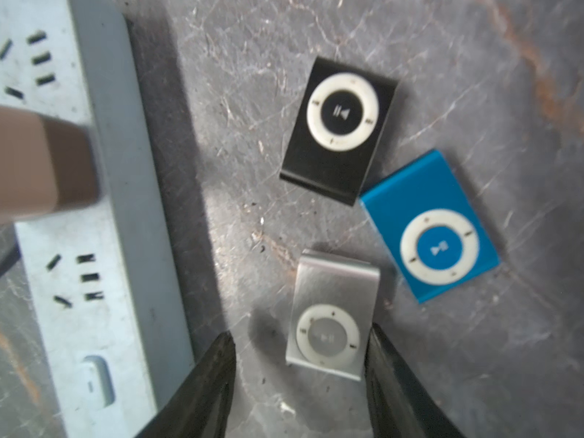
Along the camera's viewing axis, the spot at 573,17 is 7 centimetres out.
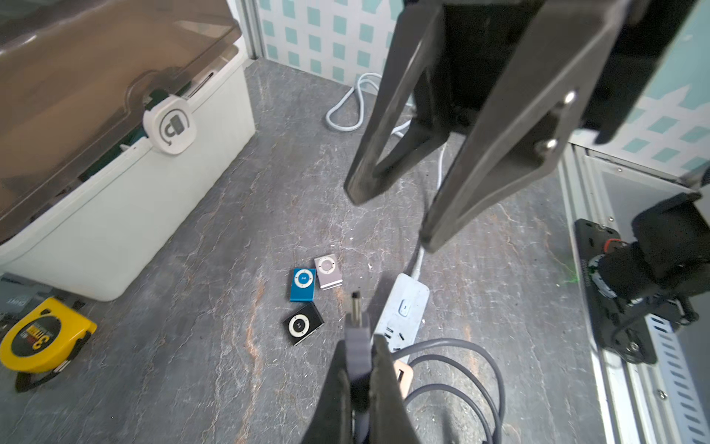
Along the camera's viewing axis, the spot at 381,246 is 37 centimetres out.
